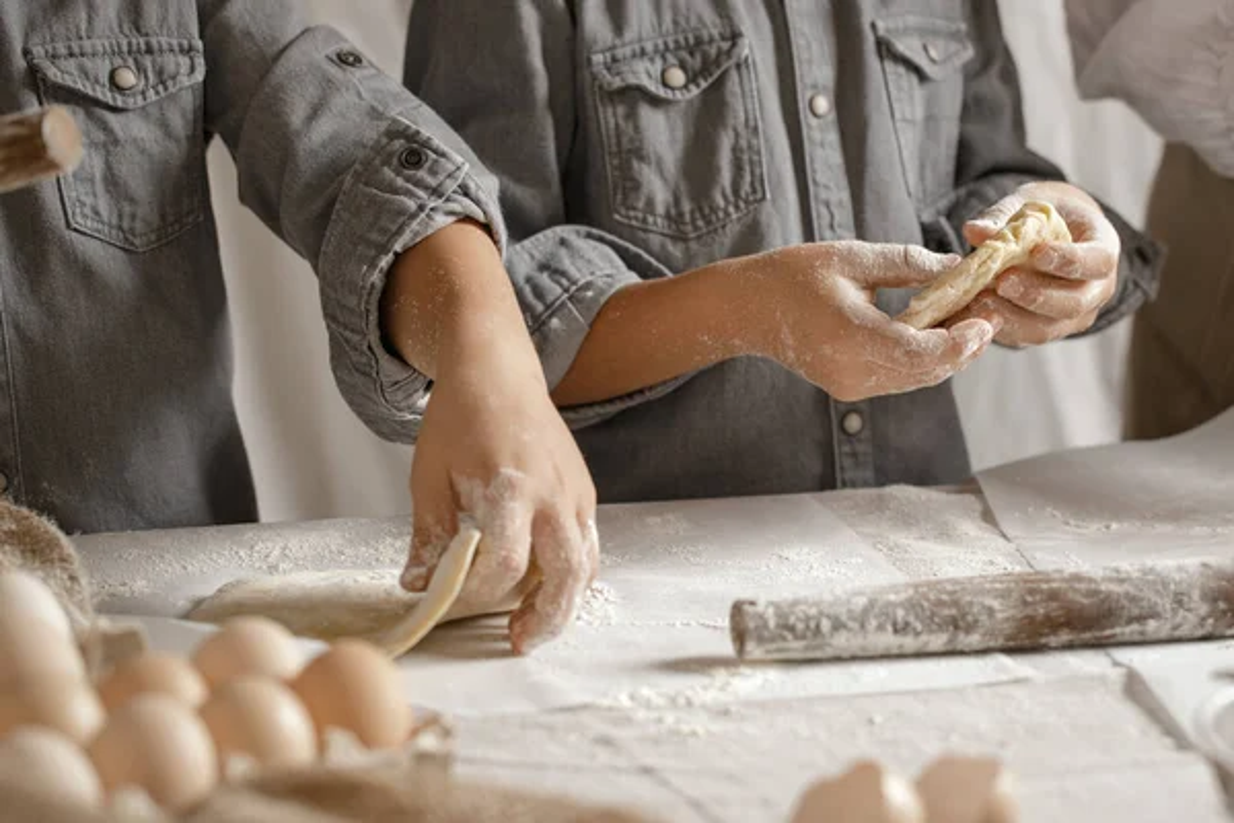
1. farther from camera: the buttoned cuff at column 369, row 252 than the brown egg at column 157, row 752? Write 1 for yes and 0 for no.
1
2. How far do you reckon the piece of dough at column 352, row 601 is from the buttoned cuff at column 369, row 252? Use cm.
I get 18.7 centimeters.
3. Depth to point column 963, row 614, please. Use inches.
43.3 inches or so.
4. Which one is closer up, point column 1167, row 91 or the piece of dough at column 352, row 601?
I'd say the piece of dough at column 352, row 601.
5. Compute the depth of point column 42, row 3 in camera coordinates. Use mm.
Somewhere near 1313 millimeters.
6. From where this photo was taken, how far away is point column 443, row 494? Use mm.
1124 millimeters from the camera.
